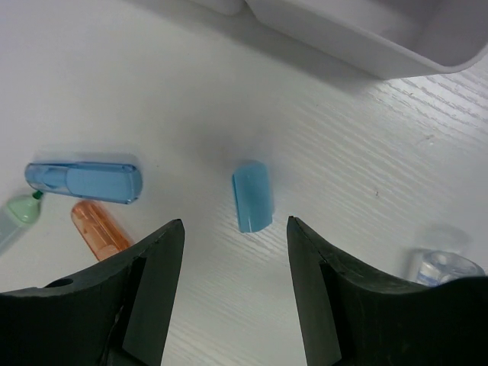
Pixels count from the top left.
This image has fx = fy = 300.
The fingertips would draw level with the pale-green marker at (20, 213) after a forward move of 0.046 m.
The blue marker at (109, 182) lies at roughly 0.199 m from the camera.
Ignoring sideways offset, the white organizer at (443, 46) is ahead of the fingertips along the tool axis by 0.044 m.
